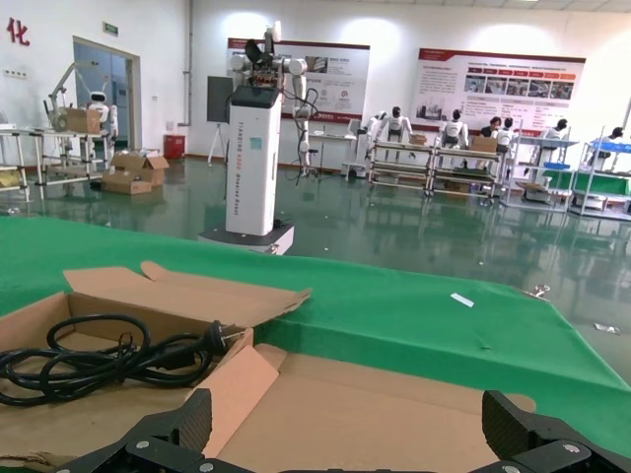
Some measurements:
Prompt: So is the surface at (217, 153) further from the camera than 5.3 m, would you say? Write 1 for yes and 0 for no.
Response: 1

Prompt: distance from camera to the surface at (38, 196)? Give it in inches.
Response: 162.0 in

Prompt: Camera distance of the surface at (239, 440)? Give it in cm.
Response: 32.1 cm

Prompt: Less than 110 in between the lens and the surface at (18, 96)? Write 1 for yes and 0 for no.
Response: 0

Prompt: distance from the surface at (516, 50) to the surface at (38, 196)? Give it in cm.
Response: 664.4 cm

